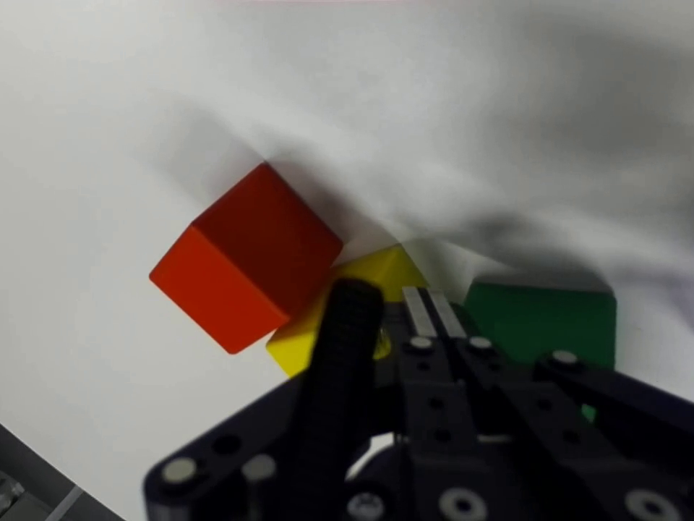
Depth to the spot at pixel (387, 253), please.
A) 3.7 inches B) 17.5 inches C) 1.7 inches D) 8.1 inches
D
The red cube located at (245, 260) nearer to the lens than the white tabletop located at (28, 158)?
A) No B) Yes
B
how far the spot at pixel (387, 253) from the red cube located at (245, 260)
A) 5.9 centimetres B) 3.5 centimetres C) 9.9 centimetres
A
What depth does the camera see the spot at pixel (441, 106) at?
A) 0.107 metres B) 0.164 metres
B
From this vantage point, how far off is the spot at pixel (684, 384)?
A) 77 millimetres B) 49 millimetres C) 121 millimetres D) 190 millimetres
D
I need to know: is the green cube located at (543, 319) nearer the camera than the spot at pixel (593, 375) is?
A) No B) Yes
A
